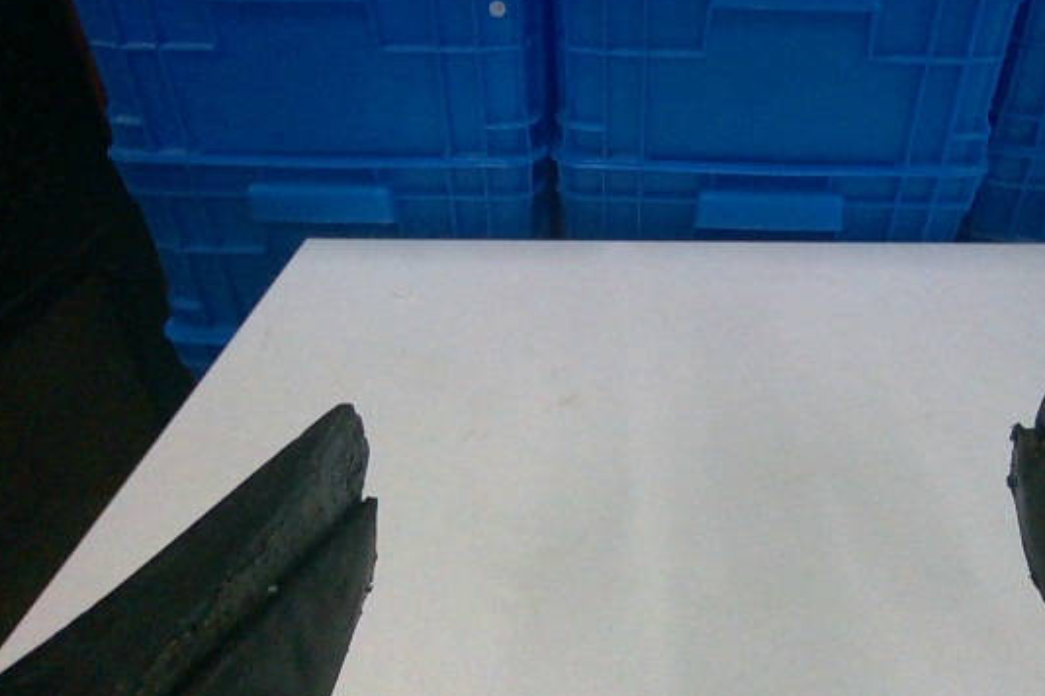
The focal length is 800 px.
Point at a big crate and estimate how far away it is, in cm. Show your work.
Pixel: (609, 200)
Edges: (561, 196), (970, 207)
Apparent span = √((970 − 561)² + (207 − 196)²) = 409 px
Actual span ≈ 30.0 cm
Depth = focal length × actual span / apparent span = 800 × 30.0 / 409 = 58.7 cm
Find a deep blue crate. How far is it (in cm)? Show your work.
Pixel: (284, 12)
Edges: (80, 10), (549, 16)
Apparent span = √((549 − 80)² + (16 − 10)²) = 469 px
Actual span ≈ 30.3 cm
Depth = focal length × actual span / apparent span = 800 × 30.3 / 469 = 51.7 cm
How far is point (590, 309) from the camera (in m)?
0.500
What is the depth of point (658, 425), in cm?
41.3
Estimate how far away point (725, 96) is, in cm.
53.9
